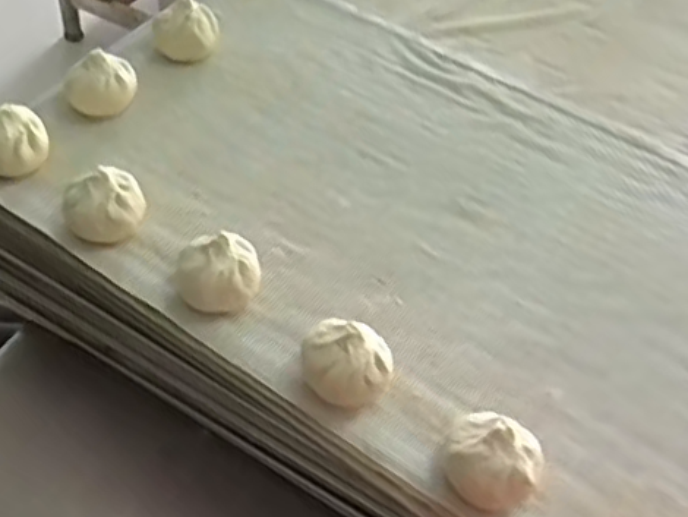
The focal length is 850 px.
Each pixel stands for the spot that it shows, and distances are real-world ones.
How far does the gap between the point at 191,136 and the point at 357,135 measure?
0.450 feet

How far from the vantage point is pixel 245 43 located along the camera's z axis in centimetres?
76.0

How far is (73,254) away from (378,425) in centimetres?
24.4

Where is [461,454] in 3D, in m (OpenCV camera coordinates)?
(0.066, 0.112, 0.491)

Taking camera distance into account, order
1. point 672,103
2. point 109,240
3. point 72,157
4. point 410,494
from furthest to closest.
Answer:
point 672,103 → point 72,157 → point 109,240 → point 410,494

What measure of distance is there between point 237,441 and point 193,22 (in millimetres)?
357

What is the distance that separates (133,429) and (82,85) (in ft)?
0.92

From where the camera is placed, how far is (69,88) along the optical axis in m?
0.66

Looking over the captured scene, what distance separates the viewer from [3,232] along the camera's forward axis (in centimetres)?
62.4

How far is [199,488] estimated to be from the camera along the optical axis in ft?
2.13

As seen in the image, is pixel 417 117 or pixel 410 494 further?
pixel 417 117

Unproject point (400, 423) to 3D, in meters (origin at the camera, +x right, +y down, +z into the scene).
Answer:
(0.035, 0.103, 0.533)

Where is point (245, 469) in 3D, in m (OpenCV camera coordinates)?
(-0.077, 0.163, 0.654)

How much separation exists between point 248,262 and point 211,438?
184 millimetres

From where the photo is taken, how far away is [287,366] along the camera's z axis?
0.54m

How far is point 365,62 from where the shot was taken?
30.09 inches

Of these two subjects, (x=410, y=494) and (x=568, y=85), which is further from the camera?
(x=568, y=85)

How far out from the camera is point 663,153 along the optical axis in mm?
734

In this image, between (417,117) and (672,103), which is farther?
(672,103)

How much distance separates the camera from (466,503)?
500 mm

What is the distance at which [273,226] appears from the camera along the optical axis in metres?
0.62

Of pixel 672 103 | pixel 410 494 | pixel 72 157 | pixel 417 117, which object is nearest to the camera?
pixel 410 494

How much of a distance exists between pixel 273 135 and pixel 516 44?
1.257 ft
